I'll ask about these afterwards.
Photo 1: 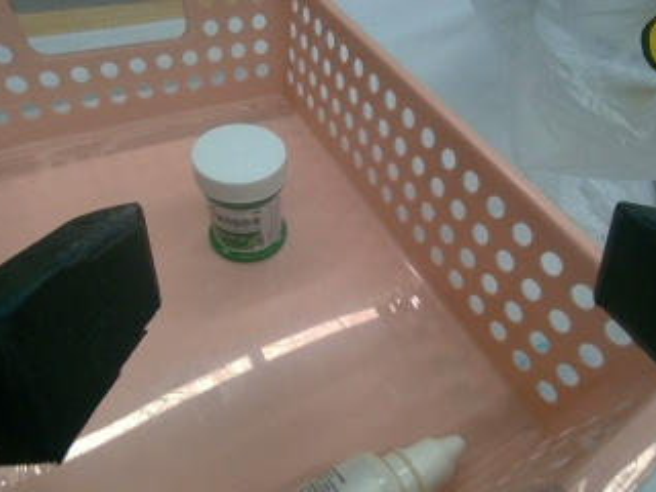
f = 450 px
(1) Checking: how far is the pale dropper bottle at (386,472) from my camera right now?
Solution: 144 mm
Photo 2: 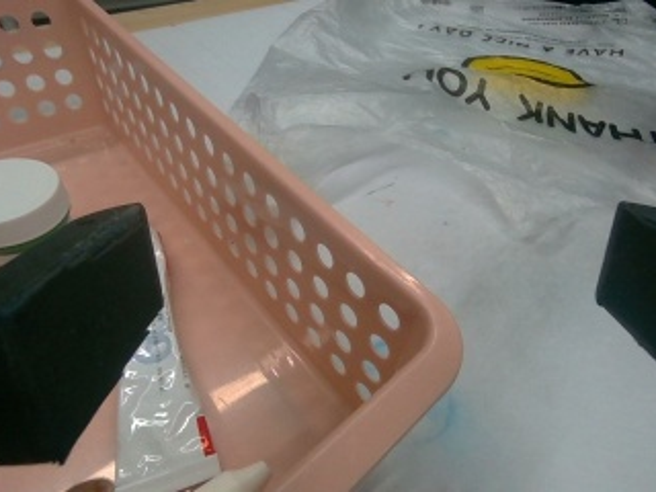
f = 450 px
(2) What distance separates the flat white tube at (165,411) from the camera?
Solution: 168 mm
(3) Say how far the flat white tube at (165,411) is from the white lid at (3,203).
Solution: 98 mm
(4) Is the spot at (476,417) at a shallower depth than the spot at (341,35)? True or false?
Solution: True
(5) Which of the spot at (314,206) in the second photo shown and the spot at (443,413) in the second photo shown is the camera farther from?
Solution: The spot at (443,413) in the second photo shown
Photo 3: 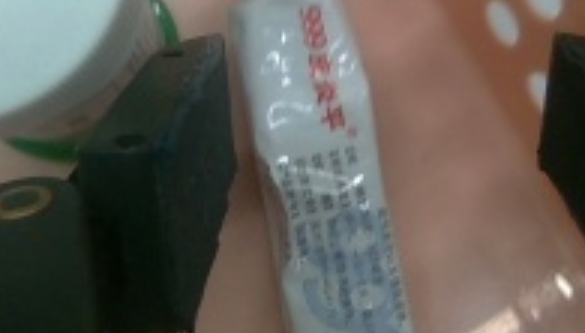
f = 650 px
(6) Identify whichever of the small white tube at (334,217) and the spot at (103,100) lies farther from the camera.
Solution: The small white tube at (334,217)
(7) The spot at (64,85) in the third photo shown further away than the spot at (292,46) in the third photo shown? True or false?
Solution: False
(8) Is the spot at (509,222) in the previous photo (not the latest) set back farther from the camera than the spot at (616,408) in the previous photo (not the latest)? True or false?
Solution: True
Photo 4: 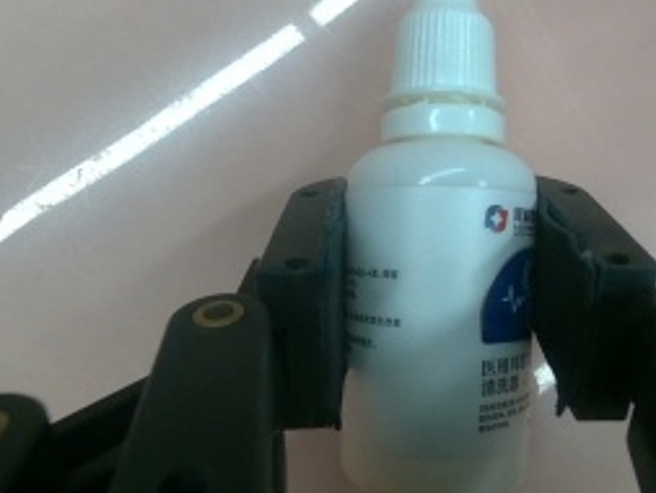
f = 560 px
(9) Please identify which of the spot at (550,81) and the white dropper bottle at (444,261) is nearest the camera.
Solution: The white dropper bottle at (444,261)
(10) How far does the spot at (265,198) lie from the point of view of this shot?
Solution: 111 mm
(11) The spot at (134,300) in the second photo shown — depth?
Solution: 77 mm
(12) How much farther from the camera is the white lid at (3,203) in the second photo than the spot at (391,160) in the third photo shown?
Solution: 43 mm
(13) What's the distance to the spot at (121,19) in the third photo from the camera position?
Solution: 78 mm
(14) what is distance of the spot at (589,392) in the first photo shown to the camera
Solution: 151 mm
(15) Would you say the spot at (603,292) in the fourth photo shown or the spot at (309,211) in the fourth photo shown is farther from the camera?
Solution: The spot at (309,211) in the fourth photo shown
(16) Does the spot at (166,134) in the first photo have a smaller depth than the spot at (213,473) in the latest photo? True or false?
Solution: False
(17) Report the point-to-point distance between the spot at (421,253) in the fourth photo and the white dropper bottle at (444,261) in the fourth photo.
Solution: 4 mm
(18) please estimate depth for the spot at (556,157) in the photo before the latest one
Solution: 88 mm
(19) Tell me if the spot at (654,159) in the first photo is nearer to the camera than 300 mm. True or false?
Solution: True
